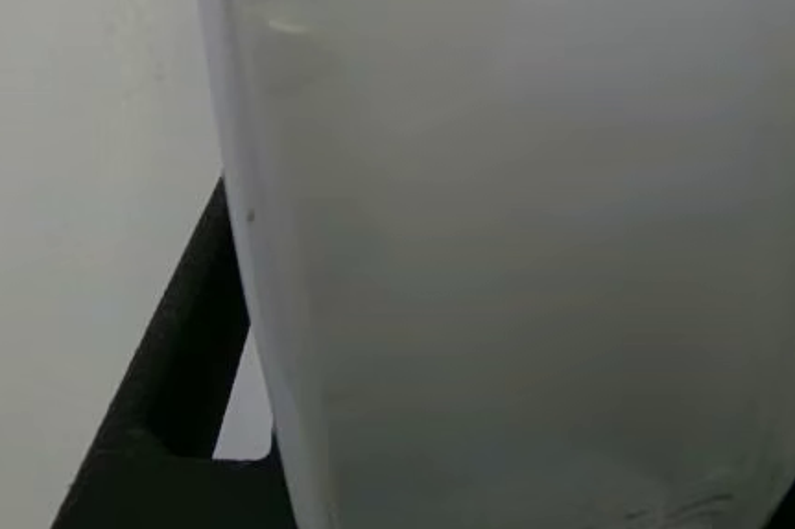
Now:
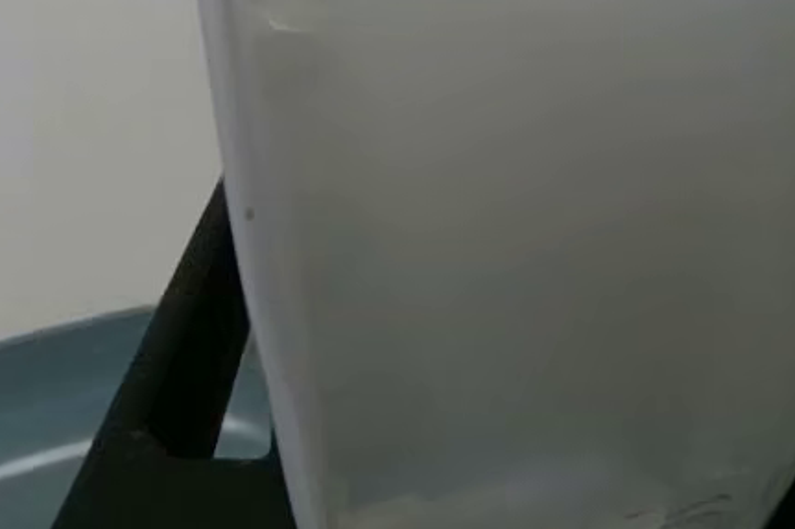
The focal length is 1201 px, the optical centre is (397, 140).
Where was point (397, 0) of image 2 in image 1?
moved
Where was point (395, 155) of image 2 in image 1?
moved
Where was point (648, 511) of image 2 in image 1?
on the gripper
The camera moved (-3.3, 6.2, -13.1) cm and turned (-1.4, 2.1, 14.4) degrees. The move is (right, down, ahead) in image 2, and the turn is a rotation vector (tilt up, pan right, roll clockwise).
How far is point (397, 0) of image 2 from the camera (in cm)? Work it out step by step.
Match in image 1: it moved, so can't triangulate
Estimated depth ≈ 6.3 cm
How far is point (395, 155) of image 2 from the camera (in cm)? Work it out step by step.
Match in image 1: it moved, so can't triangulate
Estimated depth ≈ 6.5 cm
